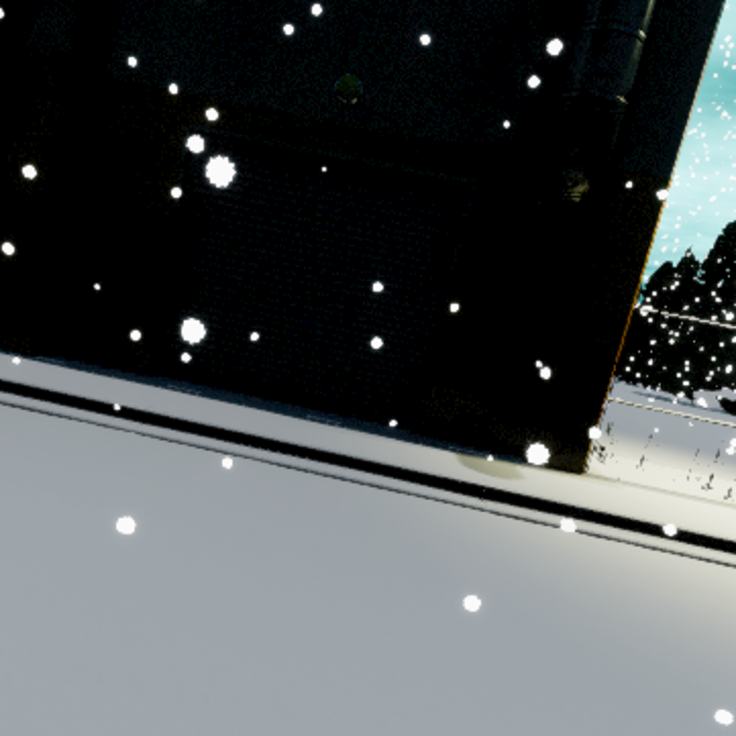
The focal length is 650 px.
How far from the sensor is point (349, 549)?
6.44 metres

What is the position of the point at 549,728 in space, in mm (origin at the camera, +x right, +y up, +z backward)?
(1167, -2360, -4129)

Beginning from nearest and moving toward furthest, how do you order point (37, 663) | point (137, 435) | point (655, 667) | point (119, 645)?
point (37, 663) < point (119, 645) < point (655, 667) < point (137, 435)

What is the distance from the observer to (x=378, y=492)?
870 centimetres

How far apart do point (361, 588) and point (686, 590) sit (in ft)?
13.9

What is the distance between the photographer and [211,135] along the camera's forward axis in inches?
464

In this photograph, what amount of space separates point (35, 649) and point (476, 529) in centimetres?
552

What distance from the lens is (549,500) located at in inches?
365

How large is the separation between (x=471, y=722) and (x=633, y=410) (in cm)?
2780

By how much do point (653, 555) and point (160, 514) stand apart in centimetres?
635

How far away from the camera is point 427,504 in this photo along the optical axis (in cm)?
862

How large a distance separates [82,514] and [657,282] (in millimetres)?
55742

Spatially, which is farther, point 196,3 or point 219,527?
point 196,3

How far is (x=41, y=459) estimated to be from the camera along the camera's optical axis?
698 centimetres

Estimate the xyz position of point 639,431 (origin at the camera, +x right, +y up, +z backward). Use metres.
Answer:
(8.75, -2.23, -22.03)

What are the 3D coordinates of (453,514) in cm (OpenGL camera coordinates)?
(108, -195, -844)

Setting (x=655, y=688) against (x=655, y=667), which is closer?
(x=655, y=688)

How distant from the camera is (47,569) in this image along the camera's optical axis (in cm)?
462

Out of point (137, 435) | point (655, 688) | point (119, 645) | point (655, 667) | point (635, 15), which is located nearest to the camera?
point (119, 645)

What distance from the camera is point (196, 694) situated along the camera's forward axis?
11.9ft

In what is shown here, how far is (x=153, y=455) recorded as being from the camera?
8.07 m

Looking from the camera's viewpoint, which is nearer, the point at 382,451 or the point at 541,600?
the point at 541,600

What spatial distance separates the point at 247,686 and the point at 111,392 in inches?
281
